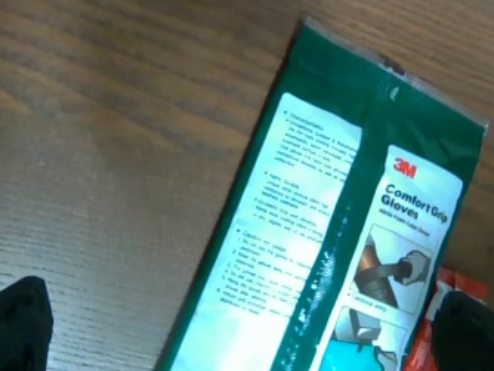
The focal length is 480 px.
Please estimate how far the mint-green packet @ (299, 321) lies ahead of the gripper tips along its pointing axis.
4.6 inches.
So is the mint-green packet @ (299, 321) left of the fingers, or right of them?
Right.
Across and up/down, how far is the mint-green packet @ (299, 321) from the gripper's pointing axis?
1.3 inches right and 4.9 inches down.
